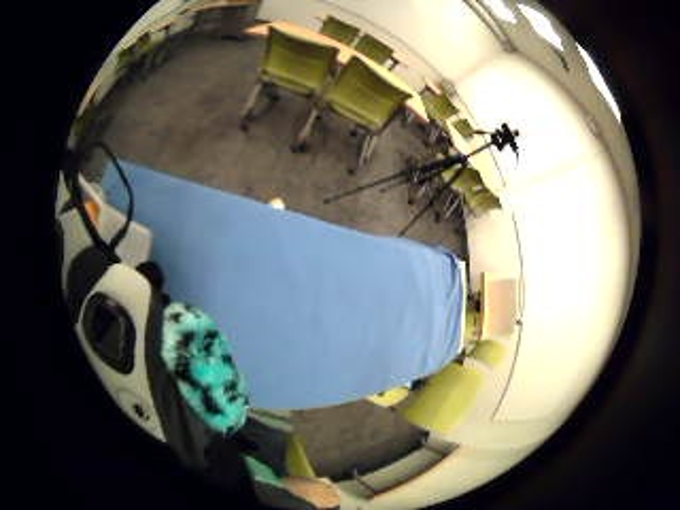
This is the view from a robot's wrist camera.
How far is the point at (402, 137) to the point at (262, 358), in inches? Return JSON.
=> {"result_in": 114.2}
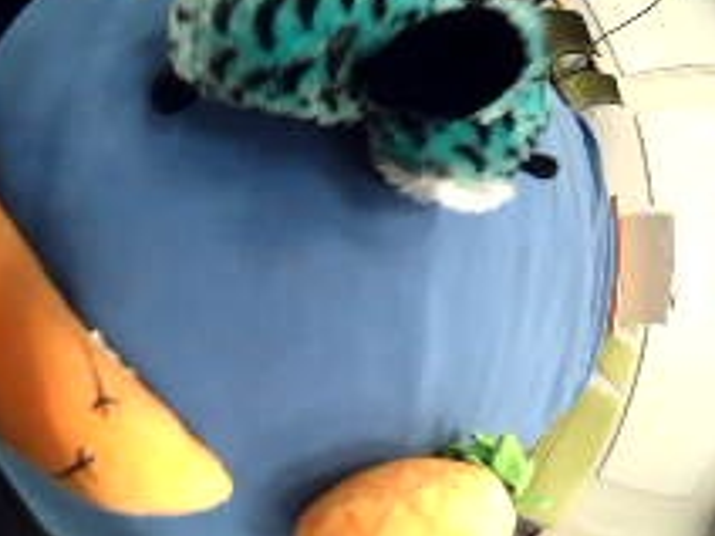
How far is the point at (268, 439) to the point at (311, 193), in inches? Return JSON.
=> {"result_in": 3.7}
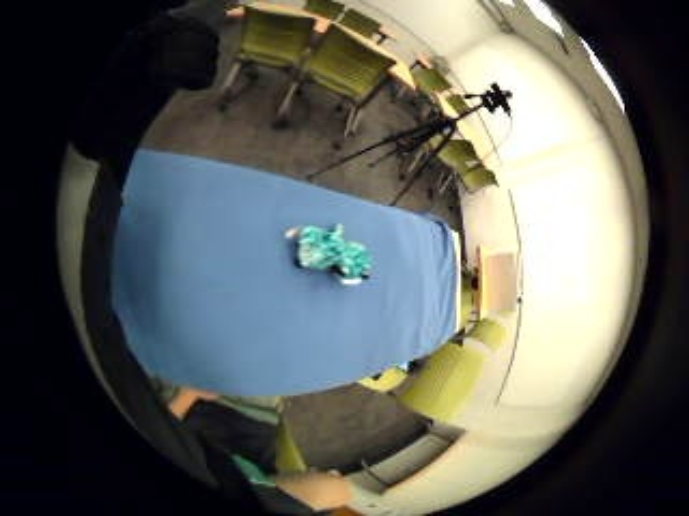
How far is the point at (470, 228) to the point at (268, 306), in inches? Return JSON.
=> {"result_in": 120.1}
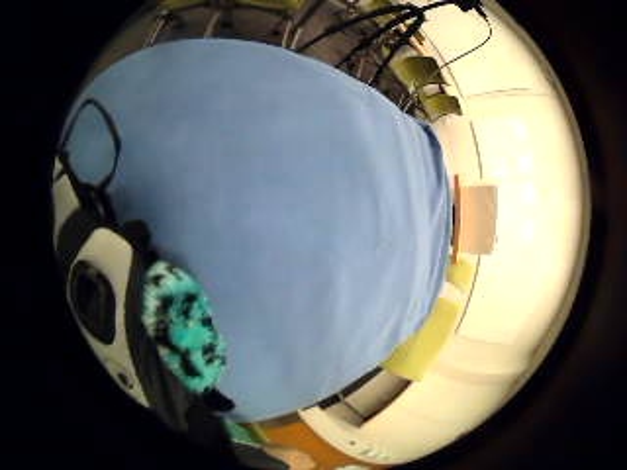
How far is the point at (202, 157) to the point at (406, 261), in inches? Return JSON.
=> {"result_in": 9.6}
